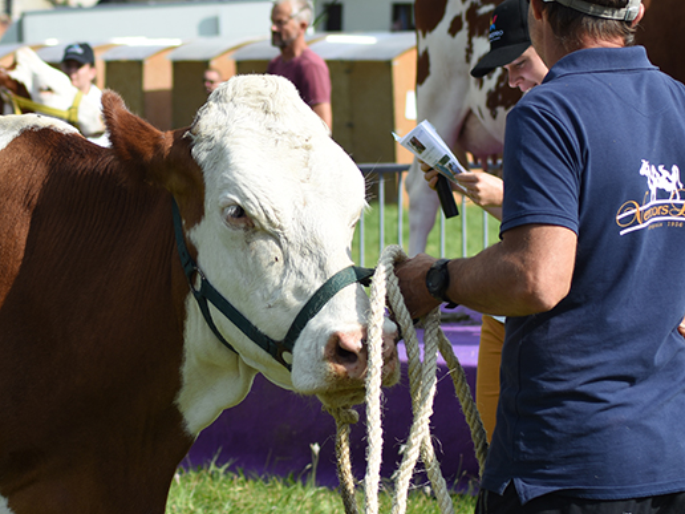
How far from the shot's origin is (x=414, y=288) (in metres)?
2.30

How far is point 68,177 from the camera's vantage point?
276cm

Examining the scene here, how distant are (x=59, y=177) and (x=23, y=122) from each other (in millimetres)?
265

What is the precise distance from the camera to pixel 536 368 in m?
2.11

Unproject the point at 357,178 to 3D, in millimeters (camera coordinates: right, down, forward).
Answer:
(34, -177, 2459)

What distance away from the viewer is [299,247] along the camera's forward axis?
91.0 inches

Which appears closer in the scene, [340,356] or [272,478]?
[340,356]

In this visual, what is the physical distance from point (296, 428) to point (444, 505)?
9.57ft

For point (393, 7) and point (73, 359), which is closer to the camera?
point (73, 359)

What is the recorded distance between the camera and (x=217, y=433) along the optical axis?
18.0ft

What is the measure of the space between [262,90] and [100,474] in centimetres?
99

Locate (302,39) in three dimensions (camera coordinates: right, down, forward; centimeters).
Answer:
(-26, -139, 694)

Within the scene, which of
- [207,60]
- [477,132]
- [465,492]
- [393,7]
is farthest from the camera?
[393,7]

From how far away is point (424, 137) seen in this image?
97.9 inches

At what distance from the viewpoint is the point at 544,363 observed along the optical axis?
2096 millimetres

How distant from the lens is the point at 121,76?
2128 cm

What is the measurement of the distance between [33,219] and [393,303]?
0.97 m

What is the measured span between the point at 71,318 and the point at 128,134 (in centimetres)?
46

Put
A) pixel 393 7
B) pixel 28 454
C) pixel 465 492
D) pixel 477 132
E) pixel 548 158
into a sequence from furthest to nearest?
pixel 393 7 → pixel 477 132 → pixel 465 492 → pixel 28 454 → pixel 548 158

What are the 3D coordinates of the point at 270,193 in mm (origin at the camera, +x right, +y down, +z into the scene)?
(-154, -136, 2321)

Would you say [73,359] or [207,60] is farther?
[207,60]

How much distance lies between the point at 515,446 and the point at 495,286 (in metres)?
0.34

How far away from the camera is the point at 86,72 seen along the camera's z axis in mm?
7935
